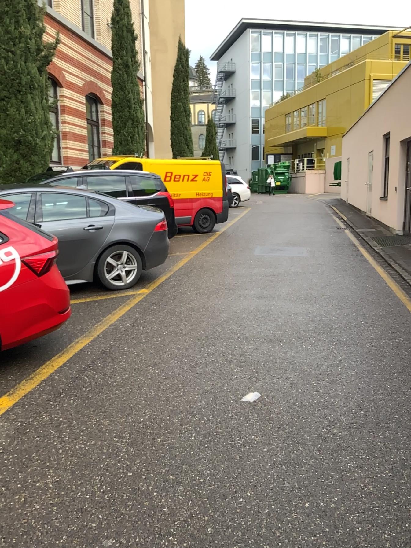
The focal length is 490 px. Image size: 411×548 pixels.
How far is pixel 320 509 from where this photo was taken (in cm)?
232

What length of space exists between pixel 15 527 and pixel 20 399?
128cm

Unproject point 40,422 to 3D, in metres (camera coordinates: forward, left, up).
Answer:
(3.11, 1.04, -0.93)

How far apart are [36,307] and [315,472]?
94.6 inches

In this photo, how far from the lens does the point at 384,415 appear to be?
10.5ft

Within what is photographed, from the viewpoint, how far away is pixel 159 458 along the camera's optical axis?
271cm

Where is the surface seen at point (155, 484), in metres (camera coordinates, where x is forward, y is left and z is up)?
(2.50, 0.25, -1.06)

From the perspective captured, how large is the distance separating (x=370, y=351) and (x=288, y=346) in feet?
2.32

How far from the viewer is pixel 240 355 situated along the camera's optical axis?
4214 mm

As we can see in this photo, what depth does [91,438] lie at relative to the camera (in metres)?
2.93

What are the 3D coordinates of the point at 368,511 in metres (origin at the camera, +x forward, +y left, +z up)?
(2.31, -0.76, -1.11)

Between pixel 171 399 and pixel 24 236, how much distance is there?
1719 mm

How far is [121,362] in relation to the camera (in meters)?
4.07

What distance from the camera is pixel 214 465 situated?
104 inches

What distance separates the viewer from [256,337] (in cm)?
463

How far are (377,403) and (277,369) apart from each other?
84 centimetres

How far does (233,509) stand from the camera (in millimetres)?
2319

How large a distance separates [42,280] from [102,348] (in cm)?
87
